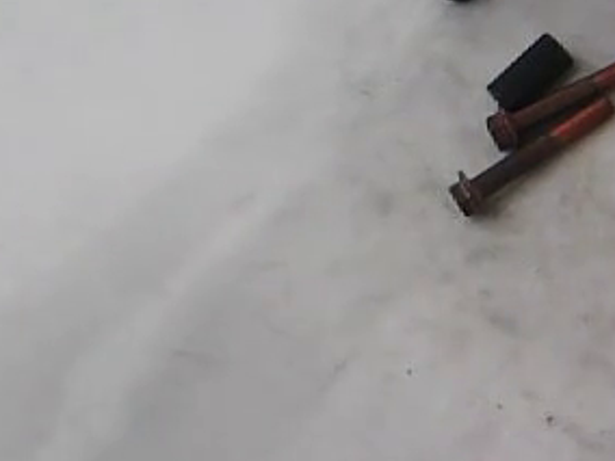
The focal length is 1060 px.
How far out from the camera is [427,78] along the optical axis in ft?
1.529

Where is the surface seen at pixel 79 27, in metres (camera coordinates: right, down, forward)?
(-0.120, -0.108, 0.590)

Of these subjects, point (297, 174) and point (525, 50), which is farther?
point (297, 174)

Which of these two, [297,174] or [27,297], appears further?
[27,297]

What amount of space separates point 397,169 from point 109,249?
5.92 inches

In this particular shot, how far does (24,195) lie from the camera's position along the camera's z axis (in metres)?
0.562

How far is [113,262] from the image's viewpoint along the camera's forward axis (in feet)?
1.694

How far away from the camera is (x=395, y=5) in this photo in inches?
19.32

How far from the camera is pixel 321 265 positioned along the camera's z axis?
1.502 ft

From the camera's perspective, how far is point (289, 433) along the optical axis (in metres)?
0.435

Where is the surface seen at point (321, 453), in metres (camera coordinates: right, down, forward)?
(0.006, 0.089, 0.424)

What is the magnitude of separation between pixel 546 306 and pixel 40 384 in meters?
0.245

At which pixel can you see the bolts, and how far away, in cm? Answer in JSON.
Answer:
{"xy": [577, 96], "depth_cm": 41.6}

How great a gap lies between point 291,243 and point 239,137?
6.7cm

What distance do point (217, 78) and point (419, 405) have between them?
20.3cm

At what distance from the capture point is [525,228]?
416 millimetres

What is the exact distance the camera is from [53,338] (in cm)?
51.7

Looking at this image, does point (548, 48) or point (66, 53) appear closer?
point (548, 48)
